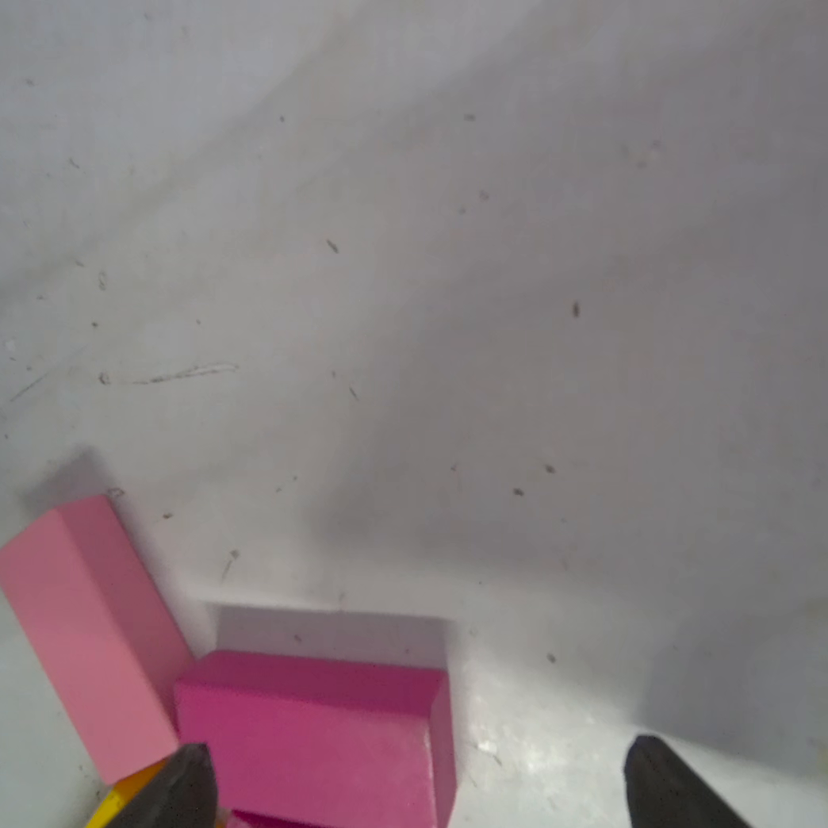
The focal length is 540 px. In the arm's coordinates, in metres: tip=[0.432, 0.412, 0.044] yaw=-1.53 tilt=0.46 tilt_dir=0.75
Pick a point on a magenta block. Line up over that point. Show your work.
Magenta block: pixel (316, 741)
Spot straight below the gripper: (430, 744)
Error right in the image ≈ -0.024 m
Error up in the image ≈ -0.005 m
Image right, in the arm's axes = (cos(yaw), sin(yaw)) = (cos(-1.53), sin(-1.53)) = (0.041, -0.999)
Image up, in the arm's axes = (-sin(yaw), cos(yaw)) = (0.999, 0.041)
Move = error right × image right + error up × image up = -0.024 × (0.041, -0.999) + (-0.005) × (0.999, 0.041) = (-0.006, 0.024) m
Target = tip + move = (0.432, 0.412) + (-0.006, 0.024) = (0.426, 0.436) m
Distance to move = √((-0.006)² + 0.024²) = 0.025 m
Lined up before moving (within 0.02 m)? 0.025 ≥ 0.02, so no
